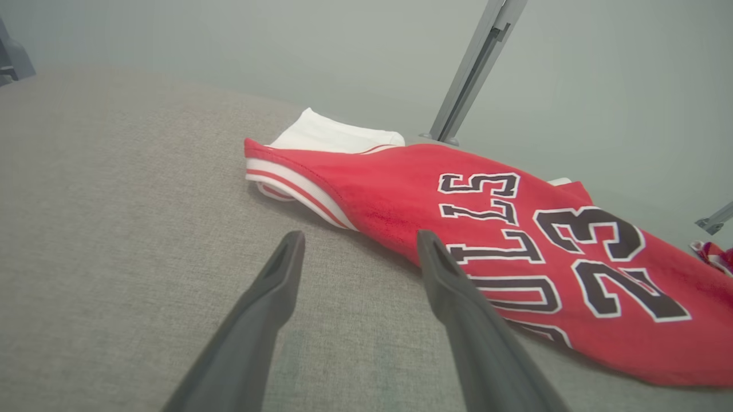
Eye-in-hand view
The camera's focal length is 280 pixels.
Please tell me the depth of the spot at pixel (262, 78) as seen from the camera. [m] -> Estimated at 0.619 m.
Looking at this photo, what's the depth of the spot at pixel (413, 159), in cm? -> It's about 22.9 cm away.
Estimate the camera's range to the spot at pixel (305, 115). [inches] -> Depth: 13.4 in.
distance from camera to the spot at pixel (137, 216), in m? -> The camera is 0.180 m from the spot at pixel (137, 216).
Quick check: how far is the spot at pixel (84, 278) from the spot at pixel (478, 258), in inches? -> 8.7 in or so.
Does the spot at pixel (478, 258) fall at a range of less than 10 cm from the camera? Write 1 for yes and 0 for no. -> 0
